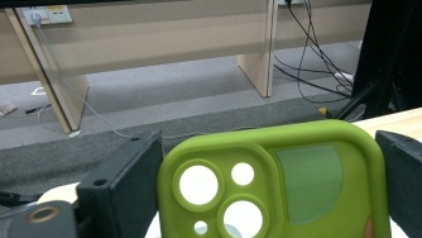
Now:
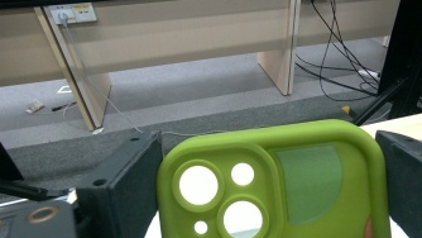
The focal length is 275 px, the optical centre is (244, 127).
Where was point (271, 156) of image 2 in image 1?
moved
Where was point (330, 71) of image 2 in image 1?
[307, 73]
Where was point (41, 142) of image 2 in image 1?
[13, 146]
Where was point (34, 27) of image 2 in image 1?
[5, 27]
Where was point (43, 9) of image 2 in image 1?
[15, 10]
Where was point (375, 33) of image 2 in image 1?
[348, 38]
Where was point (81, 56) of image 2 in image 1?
[56, 57]
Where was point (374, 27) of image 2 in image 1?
[347, 32]
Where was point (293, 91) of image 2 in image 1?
[272, 93]
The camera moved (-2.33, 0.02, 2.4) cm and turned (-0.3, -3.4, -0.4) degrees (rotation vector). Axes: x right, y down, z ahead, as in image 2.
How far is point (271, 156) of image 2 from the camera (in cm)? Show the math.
In image 1: it moved, so can't triangulate
Depth ≈ 9.0 cm
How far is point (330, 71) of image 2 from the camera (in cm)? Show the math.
In image 1: (307, 73)
Lens distortion: small
With the camera's turn undone = (307, 73) rotated by (0.3, 3.4, 0.4) degrees = (325, 71)
Shift in x = 325 − 330 = -5 px, too small to triangulate
Depth ≈ 204.7 cm
